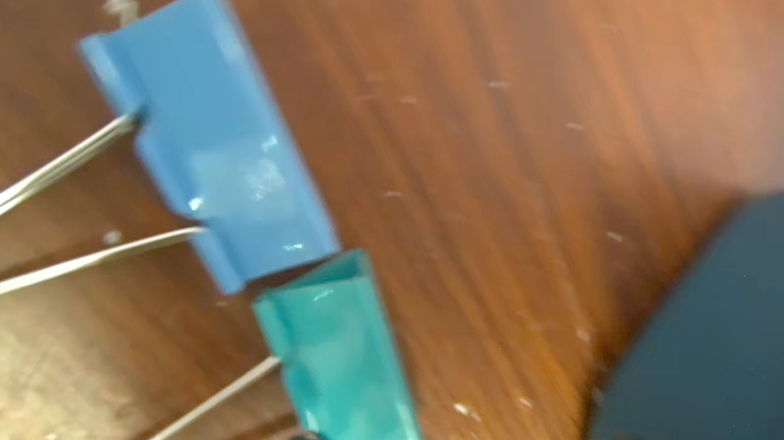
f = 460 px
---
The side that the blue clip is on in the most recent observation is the left.
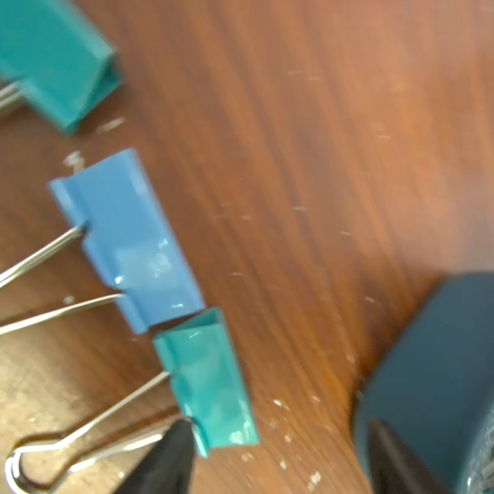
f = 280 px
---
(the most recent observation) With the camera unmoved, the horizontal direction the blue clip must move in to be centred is right.
